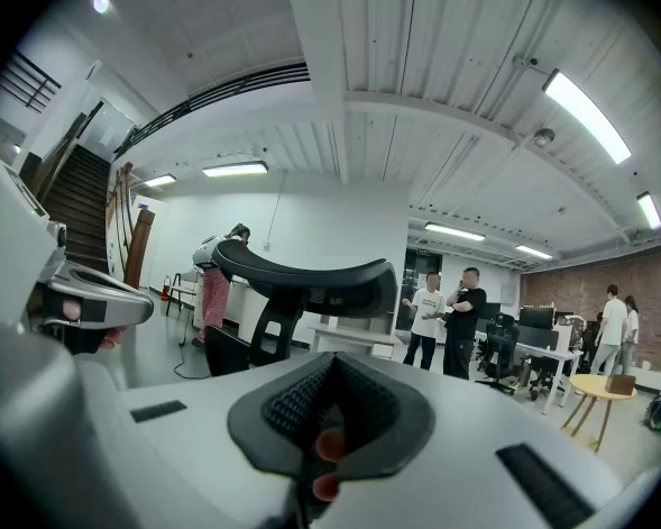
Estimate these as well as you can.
Of the pair point (320, 251) and point (387, 116), the one farther out is point (320, 251).
The distance between the lens and point (181, 268) is 2.59 meters.
Point (482, 217) and point (449, 207) sit about 0.78 meters from each other.
The estimated depth of point (350, 222) from the camera is 2.35 meters.
The depth of point (482, 217) is 2.59 meters.
The distance between the lens and point (461, 222) is 2.88 meters.
distance from point (387, 116) to point (350, 222) is roughly 1.39 meters
From the lens, point (449, 207) is about 2.66 meters away.
